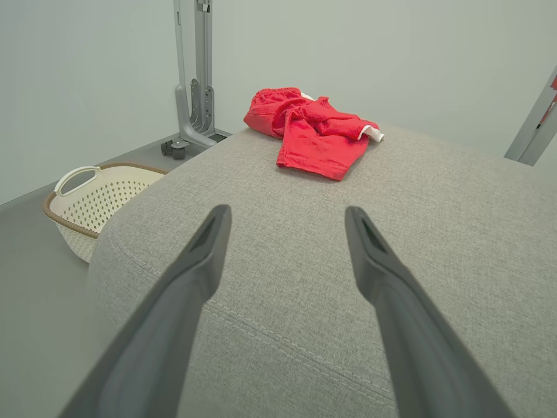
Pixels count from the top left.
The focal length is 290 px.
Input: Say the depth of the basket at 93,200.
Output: approximately 69.0 cm
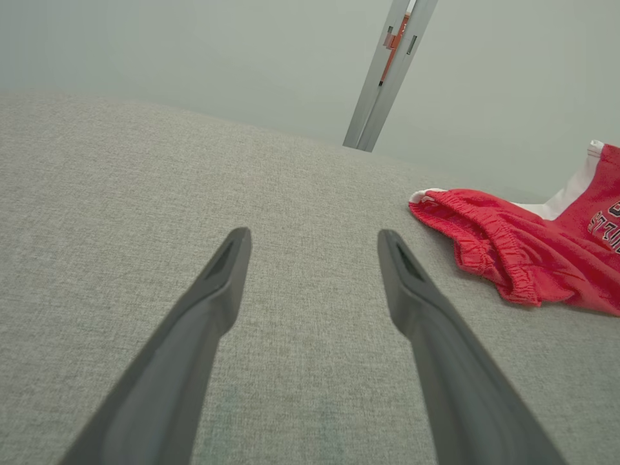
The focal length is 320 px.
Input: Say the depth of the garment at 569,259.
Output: approximately 26.1 cm
